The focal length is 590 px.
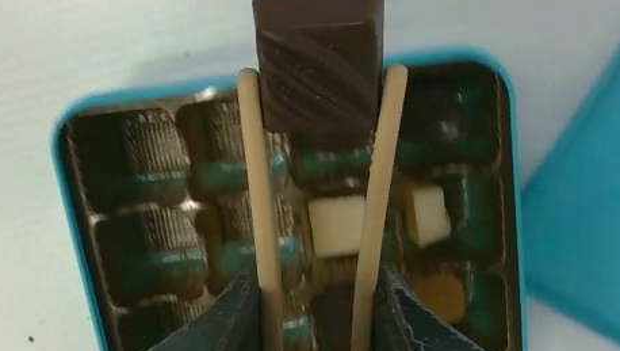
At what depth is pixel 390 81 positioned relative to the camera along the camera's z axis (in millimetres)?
120

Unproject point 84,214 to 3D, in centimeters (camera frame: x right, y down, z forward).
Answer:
(-9.2, 1.6, 24.0)

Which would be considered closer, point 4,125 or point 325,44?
point 325,44

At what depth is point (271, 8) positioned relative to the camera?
0.111 m

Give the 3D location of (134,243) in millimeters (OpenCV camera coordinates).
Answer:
(-75, 29, 251)

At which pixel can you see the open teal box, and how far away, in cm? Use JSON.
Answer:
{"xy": [72, 220], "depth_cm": 23.4}

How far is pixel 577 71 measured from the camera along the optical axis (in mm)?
274

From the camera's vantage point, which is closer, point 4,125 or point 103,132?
point 103,132

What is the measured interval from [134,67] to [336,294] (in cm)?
14.2

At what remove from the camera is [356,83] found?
114 millimetres

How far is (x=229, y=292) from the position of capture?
0.119 meters

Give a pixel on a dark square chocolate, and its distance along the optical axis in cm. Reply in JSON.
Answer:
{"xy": [320, 64], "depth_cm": 11.2}

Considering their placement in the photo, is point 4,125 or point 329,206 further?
point 4,125

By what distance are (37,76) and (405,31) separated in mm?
175

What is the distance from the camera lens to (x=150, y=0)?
274mm

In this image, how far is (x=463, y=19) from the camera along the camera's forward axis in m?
0.271

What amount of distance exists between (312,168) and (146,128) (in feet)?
0.233

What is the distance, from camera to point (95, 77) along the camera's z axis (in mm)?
283

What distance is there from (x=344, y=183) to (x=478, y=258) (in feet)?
0.222
